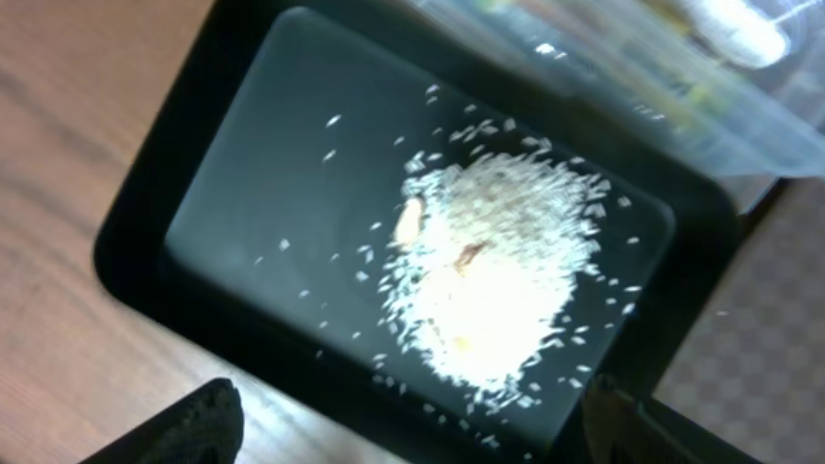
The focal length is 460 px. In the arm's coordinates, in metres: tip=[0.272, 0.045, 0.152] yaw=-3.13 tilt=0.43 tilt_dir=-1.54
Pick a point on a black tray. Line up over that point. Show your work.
Black tray: pixel (231, 188)
Going straight down, the gripper lands at: (411, 291)
Offset right in the image ≈ -0.101 m
Offset up in the image ≈ 0.056 m
Image right, in the arm's axes = (cos(yaw), sin(yaw)) = (cos(-3.13), sin(-3.13)) = (-1.000, -0.012)
Image up, in the arm's axes = (-sin(yaw), cos(yaw)) = (0.012, -1.000)
Move = offset right × image right + offset up × image up = -0.101 × (-1.000, -0.012) + 0.056 × (0.012, -1.000) = (0.102, -0.055) m
Target = tip + move = (0.272, 0.045) + (0.102, -0.055) = (0.374, -0.010) m
Distance to move = √(0.102² + (-0.055)²) = 0.116 m
Lined up already (within 0.02 m)? 0.116 ≥ 0.02, so no
